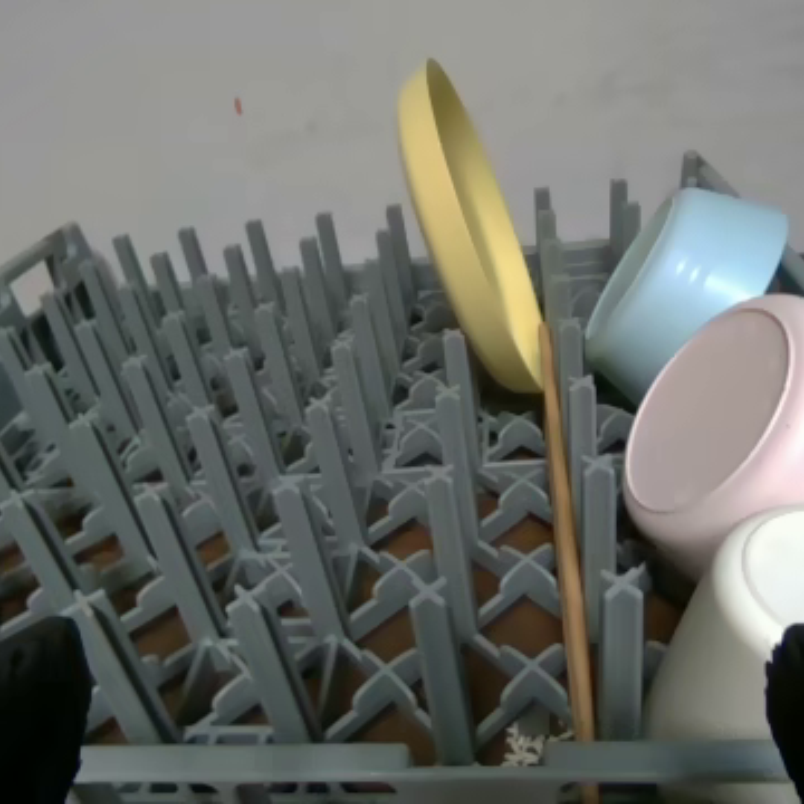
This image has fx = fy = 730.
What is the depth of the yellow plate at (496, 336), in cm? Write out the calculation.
Real size ≈ 15.4 cm
Edge pixels: (414, 77), (524, 391)
Apparent size = sqrt((524 - 414)^2 + (391 - 77)^2) = 333 px
Depth = focal length * real size / apparent size = 730 * 15.4 / 333 = 33.8 cm
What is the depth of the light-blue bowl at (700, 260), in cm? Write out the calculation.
Real size ≈ 10.2 cm
Edge pixels: (609, 380), (748, 202)
Apparent size = sqrt((748 - 609)^2 + (380 - 202)^2) = 226 px
Depth = focal length * real size / apparent size = 730 * 10.2 / 226 = 32.9 cm
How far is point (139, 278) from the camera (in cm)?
57.5
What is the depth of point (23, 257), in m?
0.516
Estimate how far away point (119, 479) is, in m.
0.329
